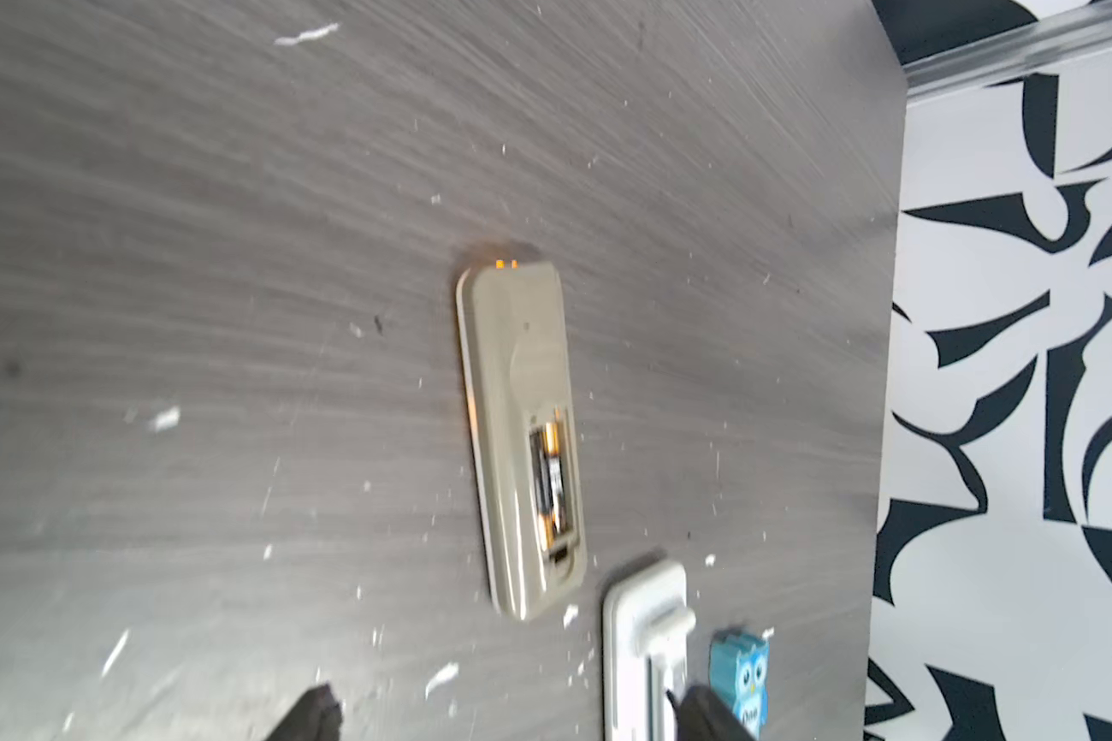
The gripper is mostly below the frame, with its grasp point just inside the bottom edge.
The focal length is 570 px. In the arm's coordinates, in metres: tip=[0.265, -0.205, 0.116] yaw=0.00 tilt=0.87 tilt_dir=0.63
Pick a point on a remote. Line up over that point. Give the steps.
Remote: at (519, 438)
Spot straight below the gripper: (248, 579)
Error right in the image ≈ 0.094 m
Error up in the image ≈ 0.036 m
Image right, in the arm's axes = (cos(yaw), sin(yaw)) = (cos(0.00), sin(0.00)) = (1.000, 0.000)
Image up, in the arm's axes = (-sin(yaw), cos(yaw)) = (0.000, 1.000)
Move = error right · image right + error up · image up = 0.094 · (1.000, 0.000) + 0.036 · (0.000, 1.000) = (0.094, 0.036) m
Target = tip + move = (0.265, -0.205) + (0.094, 0.036) = (0.359, -0.169) m
Length of the move = √(0.094² + 0.036²) = 0.101 m
Lined up to begin with (within 0.02 m)? 0.101 ≥ 0.02, so no
